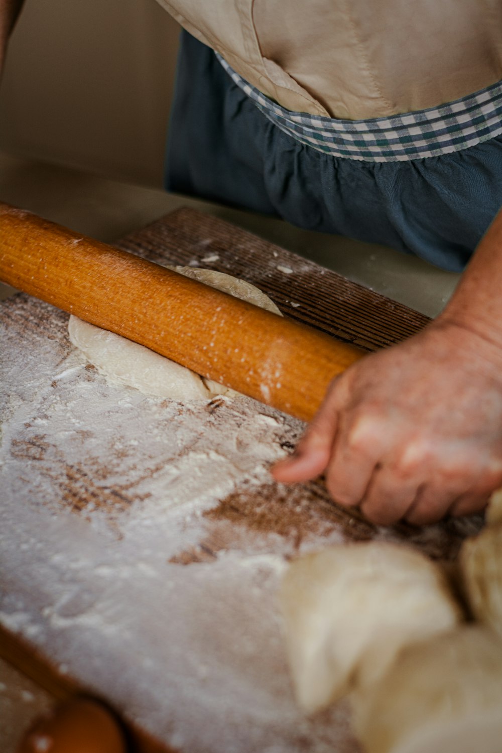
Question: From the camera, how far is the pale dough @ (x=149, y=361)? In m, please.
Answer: Roughly 0.557 m from the viewpoint.

